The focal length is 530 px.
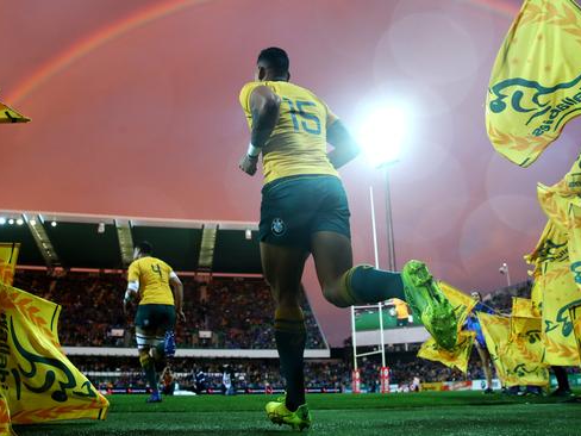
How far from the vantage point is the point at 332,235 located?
9.91 feet

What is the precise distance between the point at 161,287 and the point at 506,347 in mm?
6441

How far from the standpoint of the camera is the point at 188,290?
3684 cm

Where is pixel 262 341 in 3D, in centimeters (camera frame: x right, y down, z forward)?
(-187, 818, 3508)

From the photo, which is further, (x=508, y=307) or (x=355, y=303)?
(x=508, y=307)

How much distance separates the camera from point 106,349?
3118 cm

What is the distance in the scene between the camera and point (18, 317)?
3507mm

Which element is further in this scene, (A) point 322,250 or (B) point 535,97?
(B) point 535,97

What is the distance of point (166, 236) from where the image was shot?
96.0 feet

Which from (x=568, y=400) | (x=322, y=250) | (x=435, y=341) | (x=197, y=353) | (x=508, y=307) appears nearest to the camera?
(x=435, y=341)

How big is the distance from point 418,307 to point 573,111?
3316 millimetres

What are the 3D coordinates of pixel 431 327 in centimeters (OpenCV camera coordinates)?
(59, 45, 220)

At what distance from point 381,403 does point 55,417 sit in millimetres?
5541

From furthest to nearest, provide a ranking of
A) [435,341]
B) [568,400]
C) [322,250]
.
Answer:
[568,400], [322,250], [435,341]

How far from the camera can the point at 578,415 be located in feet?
14.5

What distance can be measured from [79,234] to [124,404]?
23046 millimetres

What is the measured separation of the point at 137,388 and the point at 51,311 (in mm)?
25790

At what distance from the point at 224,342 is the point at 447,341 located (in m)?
33.2

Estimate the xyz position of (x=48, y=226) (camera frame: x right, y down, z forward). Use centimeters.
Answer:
(-1261, 47, 2740)

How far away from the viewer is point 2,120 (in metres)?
2.58

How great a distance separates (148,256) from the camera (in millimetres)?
8362

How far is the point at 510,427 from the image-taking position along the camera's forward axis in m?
3.45
